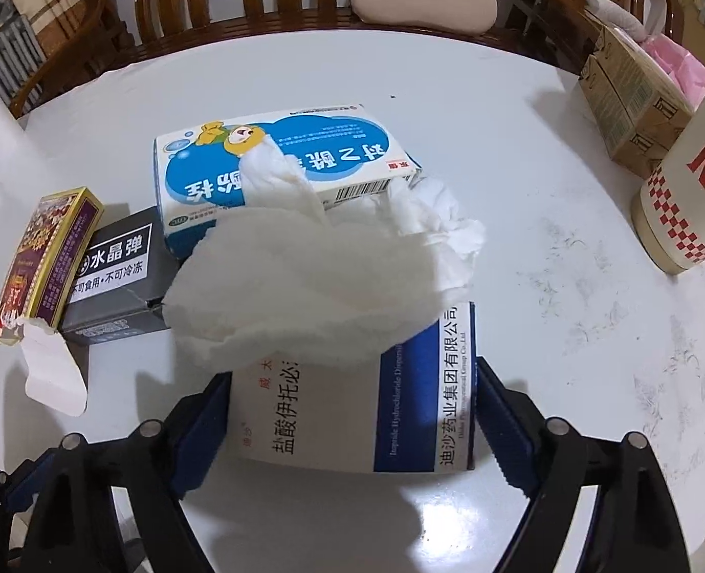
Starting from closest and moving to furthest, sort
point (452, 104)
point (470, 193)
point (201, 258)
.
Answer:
point (201, 258) < point (470, 193) < point (452, 104)

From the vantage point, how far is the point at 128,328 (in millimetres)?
114

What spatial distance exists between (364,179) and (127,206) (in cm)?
14.6

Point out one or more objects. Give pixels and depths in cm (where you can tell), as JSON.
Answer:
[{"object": "large paper cup", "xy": [704, 183]}, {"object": "crumpled white tissue", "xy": [315, 280], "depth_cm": 8.0}, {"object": "grey box", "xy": [111, 275], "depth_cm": 10.8}, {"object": "torn yellow-purple carton", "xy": [44, 255]}, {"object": "blue-and-white box", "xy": [322, 140], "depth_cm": 12.6}, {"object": "white-and-blue medicine box", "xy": [356, 414], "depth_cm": 9.3}]

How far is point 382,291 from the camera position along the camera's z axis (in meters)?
0.080

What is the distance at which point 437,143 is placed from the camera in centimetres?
16.2

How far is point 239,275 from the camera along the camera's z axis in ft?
0.263

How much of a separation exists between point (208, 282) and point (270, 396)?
0.138 feet

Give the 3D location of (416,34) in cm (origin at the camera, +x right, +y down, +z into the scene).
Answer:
(6.0, -24.0, 22.5)

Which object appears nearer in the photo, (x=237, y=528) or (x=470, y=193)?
(x=237, y=528)

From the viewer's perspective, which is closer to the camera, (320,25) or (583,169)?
(583,169)

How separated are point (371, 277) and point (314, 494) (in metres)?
0.086

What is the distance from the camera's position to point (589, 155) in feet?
0.538

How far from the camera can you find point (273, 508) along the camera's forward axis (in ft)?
0.321

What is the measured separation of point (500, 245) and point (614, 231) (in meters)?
0.091

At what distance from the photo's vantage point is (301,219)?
90 millimetres

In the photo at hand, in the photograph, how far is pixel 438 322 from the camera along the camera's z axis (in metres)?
0.103

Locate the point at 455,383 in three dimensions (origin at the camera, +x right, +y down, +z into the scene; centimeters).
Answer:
(3.4, 3.2, 9.6)
